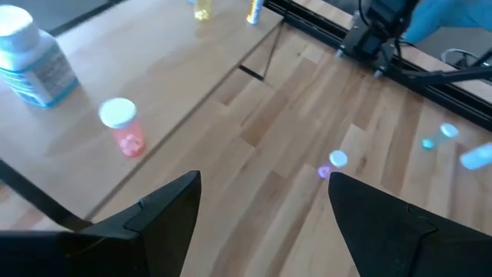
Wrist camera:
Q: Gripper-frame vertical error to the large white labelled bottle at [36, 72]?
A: Up: 37 millimeters.
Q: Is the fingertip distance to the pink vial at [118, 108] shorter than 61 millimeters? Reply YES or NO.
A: NO.
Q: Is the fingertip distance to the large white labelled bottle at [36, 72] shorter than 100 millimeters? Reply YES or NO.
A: NO.
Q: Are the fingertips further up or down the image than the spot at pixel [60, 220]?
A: Up.
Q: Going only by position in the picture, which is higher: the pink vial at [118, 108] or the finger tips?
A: The pink vial at [118, 108].
